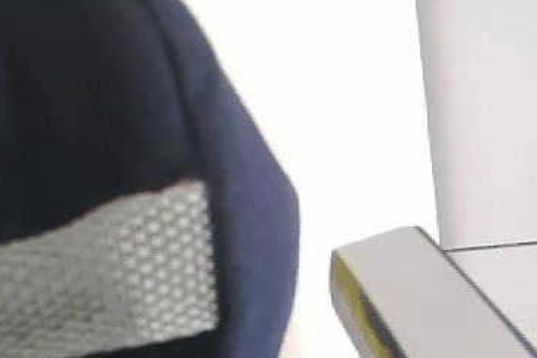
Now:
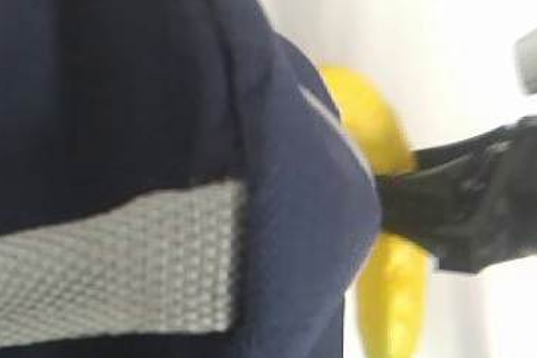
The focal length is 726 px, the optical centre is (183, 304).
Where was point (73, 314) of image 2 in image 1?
moved
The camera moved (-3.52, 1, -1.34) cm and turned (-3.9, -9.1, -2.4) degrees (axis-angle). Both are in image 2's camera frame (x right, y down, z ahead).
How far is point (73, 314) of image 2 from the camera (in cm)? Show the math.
Same point in image 1: it moved, so can't triangulate
Depth by eye ≈ 10.4 cm
